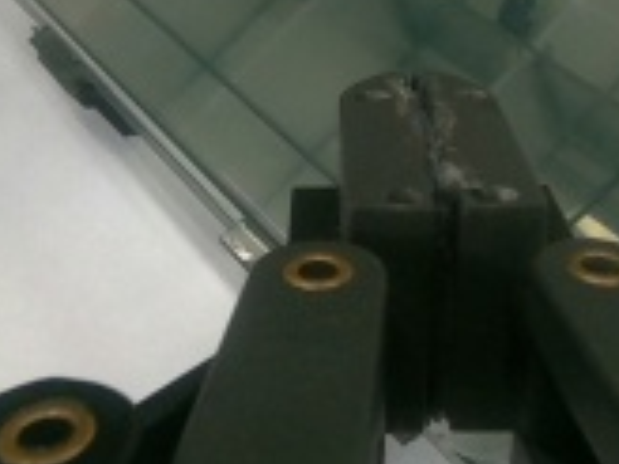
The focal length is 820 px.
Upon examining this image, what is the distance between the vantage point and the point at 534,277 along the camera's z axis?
0.074 m

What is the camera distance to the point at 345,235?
86 millimetres

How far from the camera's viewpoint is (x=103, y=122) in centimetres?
24.5

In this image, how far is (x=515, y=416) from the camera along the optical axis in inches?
3.29

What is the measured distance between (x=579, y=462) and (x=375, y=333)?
0.88 inches

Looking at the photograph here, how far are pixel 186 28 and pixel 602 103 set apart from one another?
118 mm

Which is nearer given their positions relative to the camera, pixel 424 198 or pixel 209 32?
pixel 424 198

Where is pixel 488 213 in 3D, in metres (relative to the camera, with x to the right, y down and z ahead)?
(0.018, -0.002, 0.080)

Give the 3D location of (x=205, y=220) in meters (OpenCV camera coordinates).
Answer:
(-0.027, -0.003, 0.220)

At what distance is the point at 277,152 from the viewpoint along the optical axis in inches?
6.57

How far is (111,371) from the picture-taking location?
0.701ft

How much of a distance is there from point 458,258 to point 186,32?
6.29 inches

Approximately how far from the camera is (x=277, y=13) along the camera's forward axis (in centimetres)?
23.6

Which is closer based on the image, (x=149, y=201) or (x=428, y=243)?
(x=428, y=243)

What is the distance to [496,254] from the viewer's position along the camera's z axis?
0.265 ft

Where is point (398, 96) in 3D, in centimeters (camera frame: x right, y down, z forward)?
(1.2, -1.9, 11.2)

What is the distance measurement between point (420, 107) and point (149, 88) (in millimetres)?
91

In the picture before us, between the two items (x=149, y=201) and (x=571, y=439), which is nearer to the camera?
(x=571, y=439)

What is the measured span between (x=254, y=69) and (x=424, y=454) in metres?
0.090

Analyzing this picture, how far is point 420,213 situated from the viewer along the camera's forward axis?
83 millimetres

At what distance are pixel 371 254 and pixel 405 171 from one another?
0.60 inches

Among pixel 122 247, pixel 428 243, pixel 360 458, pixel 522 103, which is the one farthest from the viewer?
pixel 122 247

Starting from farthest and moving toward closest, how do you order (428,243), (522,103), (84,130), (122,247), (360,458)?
(84,130), (122,247), (522,103), (428,243), (360,458)
